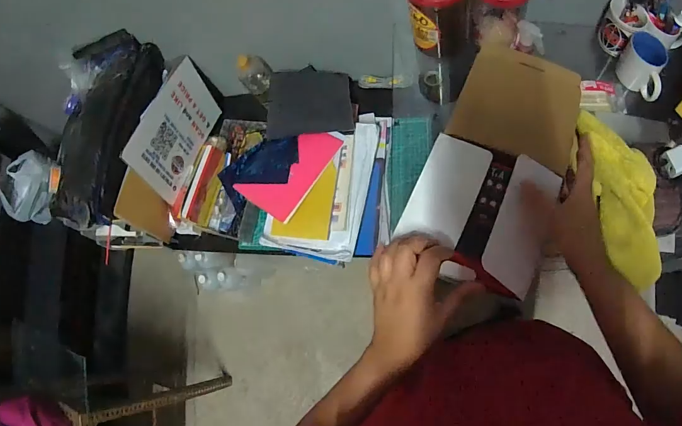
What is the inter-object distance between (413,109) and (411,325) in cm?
61.9

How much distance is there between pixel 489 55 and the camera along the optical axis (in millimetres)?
488

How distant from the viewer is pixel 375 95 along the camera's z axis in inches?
37.05

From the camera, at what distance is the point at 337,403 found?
1.255 feet

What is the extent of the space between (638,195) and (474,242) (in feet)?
1.044

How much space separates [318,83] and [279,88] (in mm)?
103

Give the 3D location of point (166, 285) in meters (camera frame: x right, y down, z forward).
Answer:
(-0.849, 0.356, 1.731)

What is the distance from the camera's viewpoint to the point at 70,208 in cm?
72.7

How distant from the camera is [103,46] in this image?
2.500ft

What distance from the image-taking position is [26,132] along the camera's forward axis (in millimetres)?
1480

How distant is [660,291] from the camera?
3.715 feet

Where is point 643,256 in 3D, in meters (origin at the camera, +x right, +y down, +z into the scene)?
(0.492, 0.077, 0.491)

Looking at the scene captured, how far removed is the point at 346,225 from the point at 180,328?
1268mm

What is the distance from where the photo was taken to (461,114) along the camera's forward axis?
0.443 meters

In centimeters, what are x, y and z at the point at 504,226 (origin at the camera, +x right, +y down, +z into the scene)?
(17.3, 1.5, 38.7)

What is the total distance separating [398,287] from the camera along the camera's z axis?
1.290ft

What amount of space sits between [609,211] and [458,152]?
29.5cm

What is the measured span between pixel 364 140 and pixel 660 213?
71.4 centimetres
